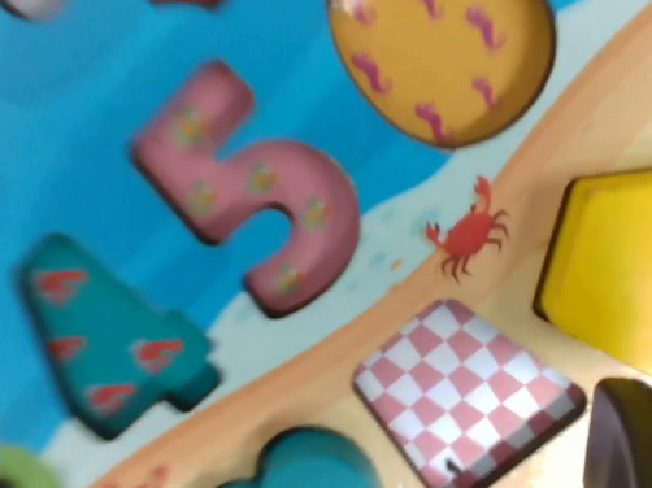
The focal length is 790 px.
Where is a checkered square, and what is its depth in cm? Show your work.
Location: (455, 391)
Edges: (406, 326), (517, 453)
Apparent size = √((517 - 406)² + (453 - 326)²) = 169 px
Physical size ≈ 3.3 cm
Depth = focal length · physical size / apparent size = 790 · 3.3 / 169 = 15.4 cm
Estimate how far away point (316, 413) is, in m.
0.14
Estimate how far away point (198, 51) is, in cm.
12.0
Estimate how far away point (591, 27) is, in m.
0.12
